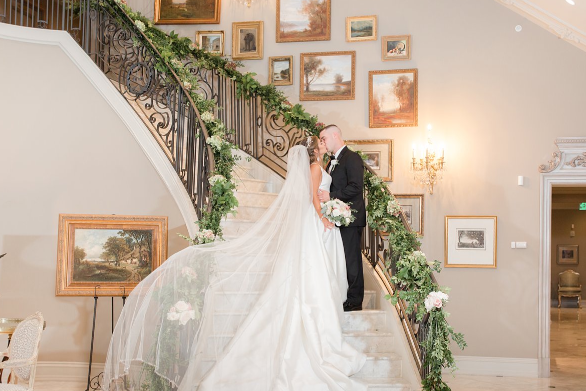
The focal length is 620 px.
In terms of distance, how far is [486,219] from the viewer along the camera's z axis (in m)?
8.64

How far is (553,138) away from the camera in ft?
28.3

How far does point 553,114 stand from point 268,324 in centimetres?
564

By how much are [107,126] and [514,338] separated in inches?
239

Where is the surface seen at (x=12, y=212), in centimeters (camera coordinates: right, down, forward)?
(-332, 20, 721)

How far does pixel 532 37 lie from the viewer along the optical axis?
8.75m

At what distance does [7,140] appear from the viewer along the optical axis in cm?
723

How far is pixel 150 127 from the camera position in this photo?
7604 mm

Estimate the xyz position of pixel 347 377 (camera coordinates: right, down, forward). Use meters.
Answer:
(0.45, 1.51, 5.07)

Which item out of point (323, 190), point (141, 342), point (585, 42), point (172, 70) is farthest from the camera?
point (585, 42)

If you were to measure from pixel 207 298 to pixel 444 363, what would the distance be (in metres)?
2.06

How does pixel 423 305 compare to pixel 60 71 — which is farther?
pixel 60 71

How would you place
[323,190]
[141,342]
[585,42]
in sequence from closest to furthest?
[141,342] → [323,190] → [585,42]

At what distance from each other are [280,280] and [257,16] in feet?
18.6

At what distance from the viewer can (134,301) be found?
461 centimetres

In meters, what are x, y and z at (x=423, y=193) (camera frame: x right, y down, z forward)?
(1.86, -0.02, 8.80)

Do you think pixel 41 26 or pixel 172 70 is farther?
pixel 41 26

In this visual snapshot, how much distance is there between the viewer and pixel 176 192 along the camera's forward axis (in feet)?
23.8

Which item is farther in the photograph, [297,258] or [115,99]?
[115,99]

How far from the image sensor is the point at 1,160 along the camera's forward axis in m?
7.18

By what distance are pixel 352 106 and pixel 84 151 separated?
3.90 m

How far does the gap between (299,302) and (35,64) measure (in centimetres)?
464

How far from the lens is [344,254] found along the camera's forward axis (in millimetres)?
5917
